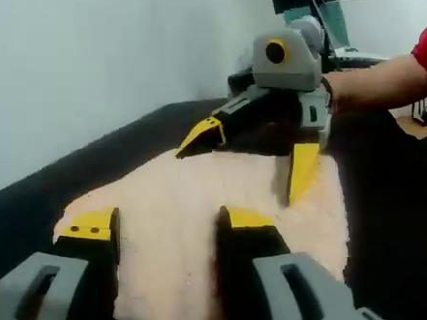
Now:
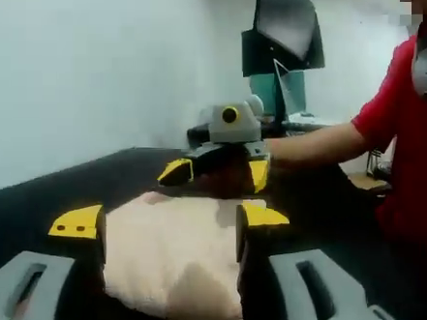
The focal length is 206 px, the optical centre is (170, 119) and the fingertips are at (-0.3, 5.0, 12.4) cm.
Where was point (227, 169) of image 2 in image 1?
[280, 119]
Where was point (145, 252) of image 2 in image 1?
[165, 242]
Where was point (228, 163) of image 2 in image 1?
[282, 113]
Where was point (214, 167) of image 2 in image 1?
[258, 122]
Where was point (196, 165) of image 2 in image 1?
[229, 125]
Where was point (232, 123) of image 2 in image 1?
[280, 63]
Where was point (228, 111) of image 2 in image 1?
[272, 47]
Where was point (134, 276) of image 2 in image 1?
[151, 273]
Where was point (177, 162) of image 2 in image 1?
[203, 126]
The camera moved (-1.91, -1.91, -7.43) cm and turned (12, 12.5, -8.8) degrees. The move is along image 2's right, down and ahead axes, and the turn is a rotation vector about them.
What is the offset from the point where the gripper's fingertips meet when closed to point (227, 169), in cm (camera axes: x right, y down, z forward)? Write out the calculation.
In image 1: (280, 119)
Lens distortion: too large to triangulate
Estimated depth ≈ 32.3 cm
Right of the camera ≈ 9.4 cm
Down from the camera ≈ 8.3 cm
Offset = (right, down, depth) - fingertips = (9.4, 8.3, 32.3) - (-0.3, 5.0, 12.4) = (9.7, 3.3, 19.9) cm
Would the fingertips close on that exact spot? no
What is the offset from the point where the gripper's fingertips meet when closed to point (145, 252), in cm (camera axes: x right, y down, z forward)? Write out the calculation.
In image 1: (165, 242)
Lens distortion: too large to triangulate
Estimated depth ≈ 18.1 cm
Right of the camera ≈ -2.5 cm
Down from the camera ≈ 14.0 cm
Offset = (right, down, depth) - fingertips = (-2.5, 14.0, 18.1) - (-0.3, 5.0, 12.4) = (-2.2, 9.0, 5.7) cm
Would the fingertips close on that exact spot? no
